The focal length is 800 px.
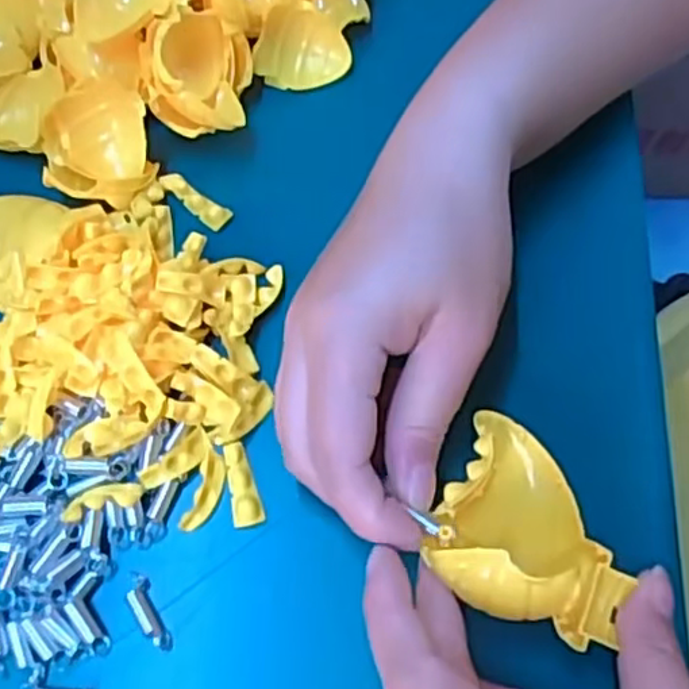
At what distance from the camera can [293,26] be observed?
36.1 centimetres

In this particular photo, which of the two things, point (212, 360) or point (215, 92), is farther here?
point (215, 92)

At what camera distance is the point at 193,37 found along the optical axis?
1.114ft

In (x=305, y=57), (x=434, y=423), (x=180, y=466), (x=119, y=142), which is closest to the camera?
(x=434, y=423)

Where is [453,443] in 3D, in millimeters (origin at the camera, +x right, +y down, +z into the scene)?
(37, 34, 287)

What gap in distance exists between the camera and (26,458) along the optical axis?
29.3cm

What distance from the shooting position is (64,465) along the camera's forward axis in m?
0.290

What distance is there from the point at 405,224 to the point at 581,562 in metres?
0.128

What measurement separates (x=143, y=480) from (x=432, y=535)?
0.342ft

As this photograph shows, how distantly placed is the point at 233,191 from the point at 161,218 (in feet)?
0.112

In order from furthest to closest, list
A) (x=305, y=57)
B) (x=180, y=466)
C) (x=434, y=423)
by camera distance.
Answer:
(x=305, y=57) → (x=180, y=466) → (x=434, y=423)

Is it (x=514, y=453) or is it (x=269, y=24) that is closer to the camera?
(x=514, y=453)

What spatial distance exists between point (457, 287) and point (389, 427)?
5.2cm

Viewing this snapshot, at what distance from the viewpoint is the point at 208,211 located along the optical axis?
0.342 metres

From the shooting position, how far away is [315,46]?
36.6cm

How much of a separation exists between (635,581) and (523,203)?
0.150 m

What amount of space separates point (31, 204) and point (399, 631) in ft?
0.753

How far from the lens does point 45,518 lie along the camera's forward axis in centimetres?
28.4

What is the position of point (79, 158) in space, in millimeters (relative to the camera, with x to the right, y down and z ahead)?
(-114, -80, 333)

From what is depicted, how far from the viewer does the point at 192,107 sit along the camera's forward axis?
326mm

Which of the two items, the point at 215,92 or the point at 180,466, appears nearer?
the point at 180,466

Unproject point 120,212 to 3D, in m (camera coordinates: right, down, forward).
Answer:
(-0.095, -0.056, 0.331)

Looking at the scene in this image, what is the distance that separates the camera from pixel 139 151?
33.7 cm
